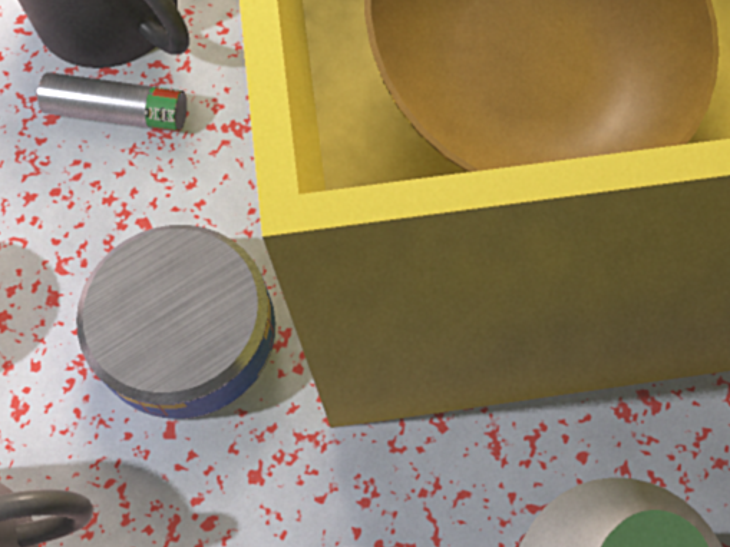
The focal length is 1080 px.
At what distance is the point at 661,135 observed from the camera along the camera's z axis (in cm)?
51.1

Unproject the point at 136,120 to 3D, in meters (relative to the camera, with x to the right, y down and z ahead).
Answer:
(-0.113, -0.076, 0.549)

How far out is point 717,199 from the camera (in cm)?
30.9

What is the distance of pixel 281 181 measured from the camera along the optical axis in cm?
30.1

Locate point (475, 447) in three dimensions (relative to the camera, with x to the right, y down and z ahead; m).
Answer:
(0.050, 0.079, 0.492)

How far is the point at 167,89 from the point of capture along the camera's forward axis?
1.800ft

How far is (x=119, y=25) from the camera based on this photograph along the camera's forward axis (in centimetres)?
54.8

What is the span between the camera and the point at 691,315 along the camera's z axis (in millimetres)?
410

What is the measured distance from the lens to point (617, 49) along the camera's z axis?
542 millimetres

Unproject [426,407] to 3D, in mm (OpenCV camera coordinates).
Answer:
(28, 60, 487)

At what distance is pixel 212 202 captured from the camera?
21.44 inches

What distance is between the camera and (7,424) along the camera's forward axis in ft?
1.668
